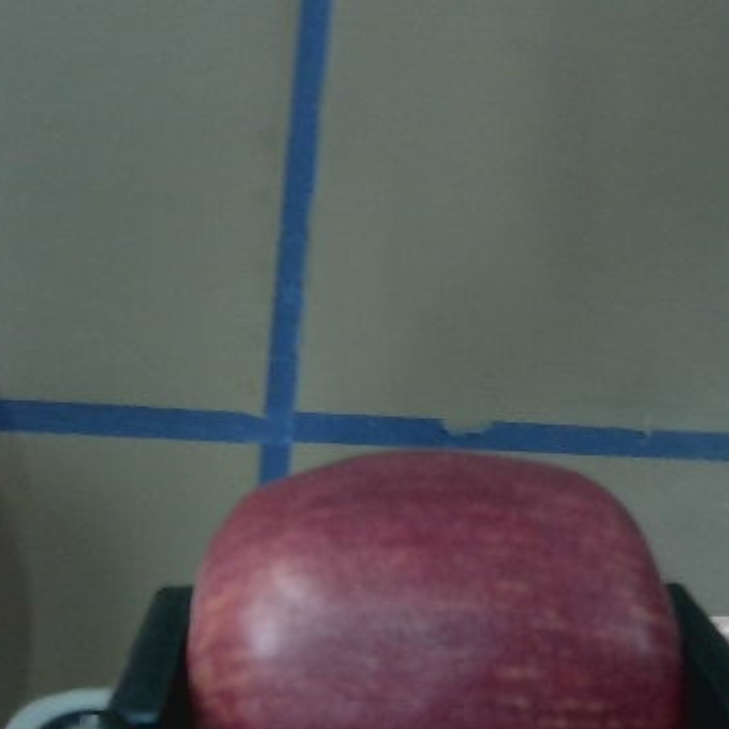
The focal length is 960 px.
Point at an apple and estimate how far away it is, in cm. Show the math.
Location: (435, 662)
Endpoints: (188, 674), (681, 674)
Span in pixels = 681 − 188 = 493 px
Actual span ≈ 6.7 cm
Depth = focal length × actual span / span in pixels = 960 × 6.7 / 493 = 13.0 cm
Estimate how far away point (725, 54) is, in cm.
32.0
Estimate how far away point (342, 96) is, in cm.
30.0
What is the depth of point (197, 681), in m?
0.131
